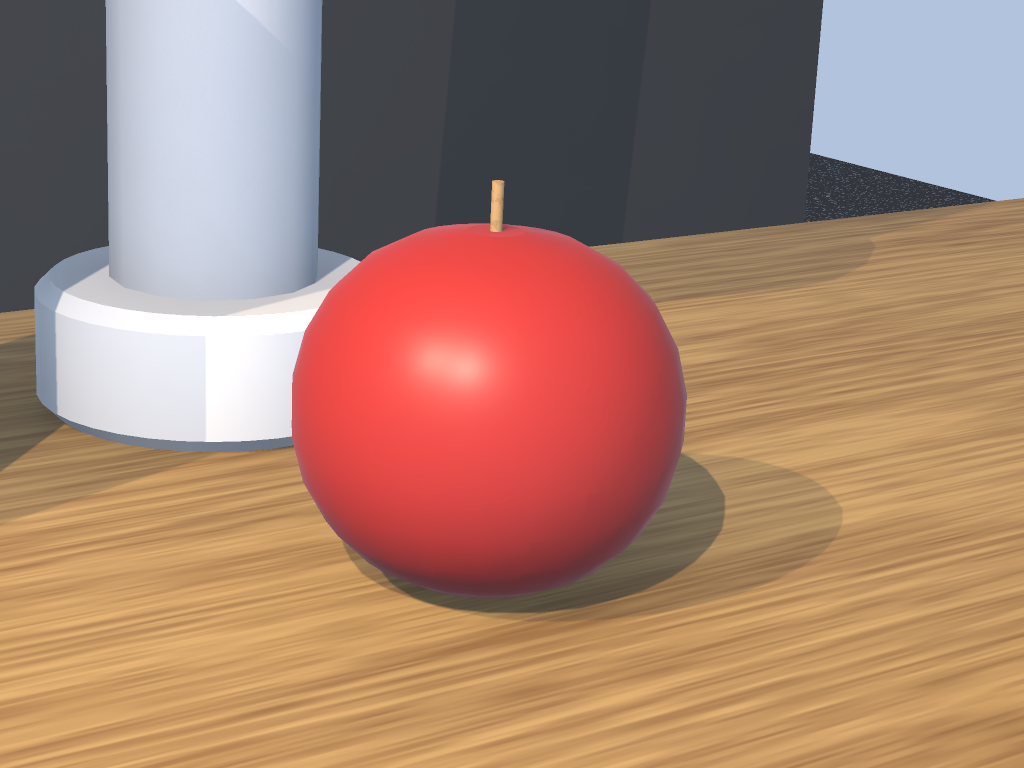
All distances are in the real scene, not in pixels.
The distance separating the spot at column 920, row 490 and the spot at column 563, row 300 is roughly 14.8 cm.
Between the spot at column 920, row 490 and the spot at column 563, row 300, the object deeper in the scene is the spot at column 920, row 490.
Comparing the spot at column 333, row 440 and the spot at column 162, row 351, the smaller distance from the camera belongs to the spot at column 333, row 440.
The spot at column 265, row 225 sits 51.2 cm from the camera.
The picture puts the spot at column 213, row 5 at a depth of 49.1 cm.
